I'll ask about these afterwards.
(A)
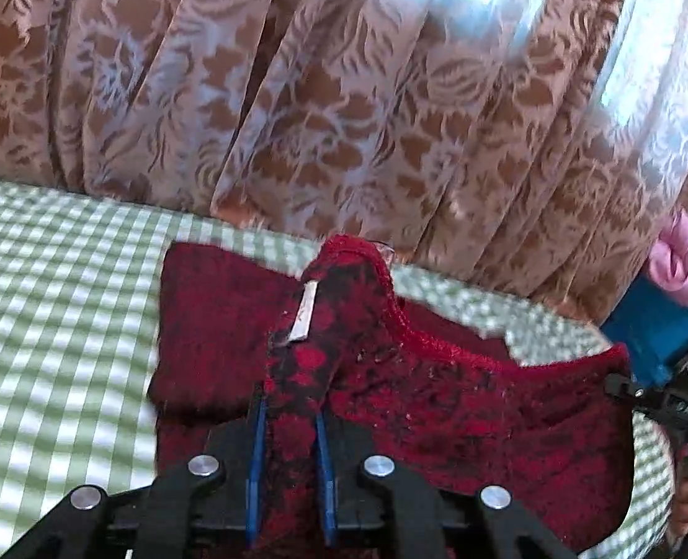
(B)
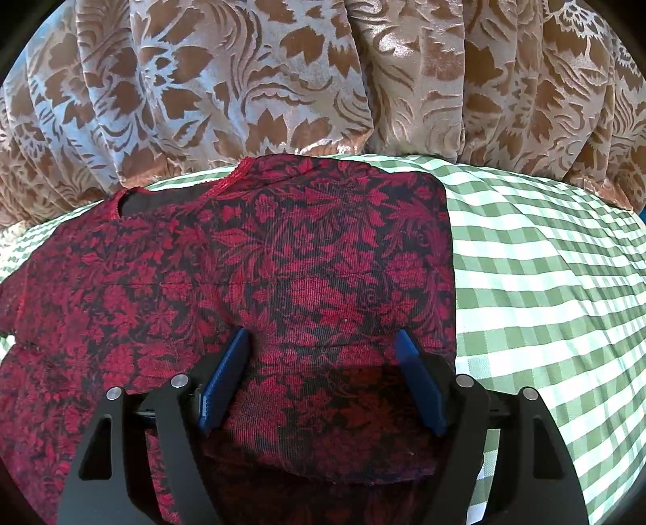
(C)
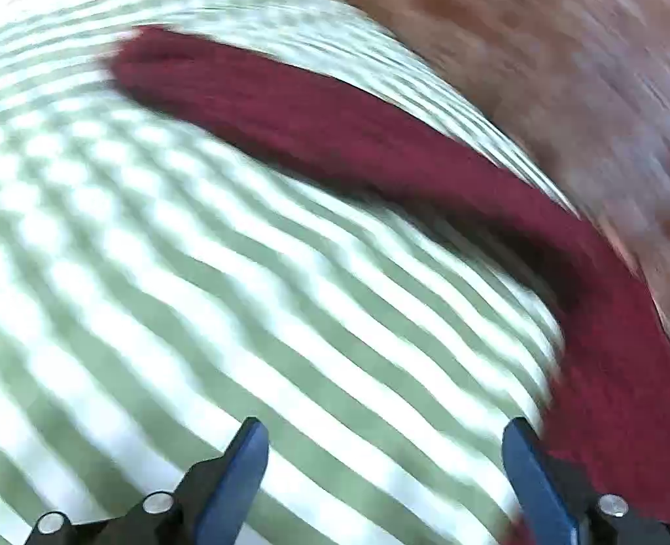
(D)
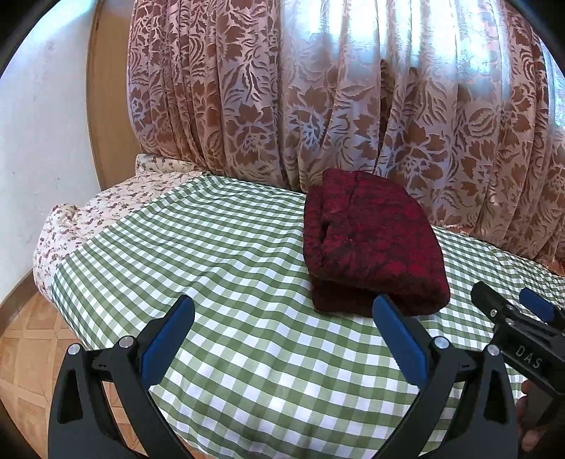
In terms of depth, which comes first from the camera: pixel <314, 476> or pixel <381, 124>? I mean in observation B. pixel <314, 476>
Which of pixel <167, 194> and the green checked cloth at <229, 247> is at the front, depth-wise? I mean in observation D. the green checked cloth at <229, 247>
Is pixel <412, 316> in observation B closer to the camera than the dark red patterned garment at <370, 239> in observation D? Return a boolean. true
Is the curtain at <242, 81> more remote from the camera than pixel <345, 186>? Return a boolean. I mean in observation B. true
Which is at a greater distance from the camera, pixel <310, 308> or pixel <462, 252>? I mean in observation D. pixel <462, 252>
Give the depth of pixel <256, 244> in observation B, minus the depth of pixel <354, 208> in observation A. -467 mm
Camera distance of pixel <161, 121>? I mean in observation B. about 219 mm
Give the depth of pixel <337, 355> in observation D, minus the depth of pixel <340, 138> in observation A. -272 mm
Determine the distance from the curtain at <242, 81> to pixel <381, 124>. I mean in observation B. about 161 mm
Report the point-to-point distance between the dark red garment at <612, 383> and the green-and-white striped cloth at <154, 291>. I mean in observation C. about 278 mm
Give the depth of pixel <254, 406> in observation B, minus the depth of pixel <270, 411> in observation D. -68 mm
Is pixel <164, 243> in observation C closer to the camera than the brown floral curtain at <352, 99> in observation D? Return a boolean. true
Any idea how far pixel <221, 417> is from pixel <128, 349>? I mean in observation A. about 103 mm
